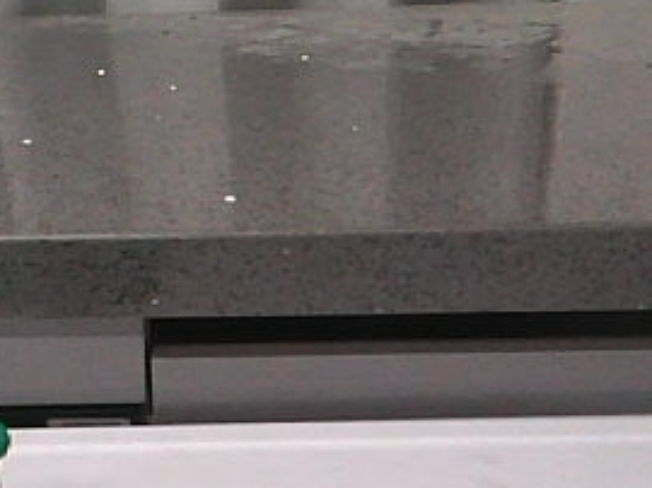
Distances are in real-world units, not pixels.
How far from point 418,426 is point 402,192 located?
11.2cm

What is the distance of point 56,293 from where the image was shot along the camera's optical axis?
51.8 centimetres

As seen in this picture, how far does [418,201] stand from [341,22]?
50.2 centimetres

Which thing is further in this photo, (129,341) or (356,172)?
(356,172)

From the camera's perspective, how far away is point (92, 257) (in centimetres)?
51.4

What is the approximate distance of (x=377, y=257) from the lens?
524 mm

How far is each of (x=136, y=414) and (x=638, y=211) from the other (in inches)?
9.76

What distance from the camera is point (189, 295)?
52.3 centimetres

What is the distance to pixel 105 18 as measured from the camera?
107.5cm

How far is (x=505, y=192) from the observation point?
1.891 ft

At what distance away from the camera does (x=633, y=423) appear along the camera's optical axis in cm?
56.4

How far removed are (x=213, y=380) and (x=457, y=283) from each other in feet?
0.401

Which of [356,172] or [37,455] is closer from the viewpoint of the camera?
[37,455]

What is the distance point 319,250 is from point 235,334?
2.66 inches

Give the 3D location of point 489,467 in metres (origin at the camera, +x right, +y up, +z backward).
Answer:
(0.071, -0.098, -0.525)

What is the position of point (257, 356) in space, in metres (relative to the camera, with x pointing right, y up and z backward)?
(-0.032, -0.052, -0.553)

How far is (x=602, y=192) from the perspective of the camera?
576mm

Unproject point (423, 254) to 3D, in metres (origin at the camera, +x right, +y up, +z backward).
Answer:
(0.042, -0.005, -0.525)

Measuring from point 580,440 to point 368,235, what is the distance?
137 mm

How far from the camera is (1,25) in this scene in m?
1.036
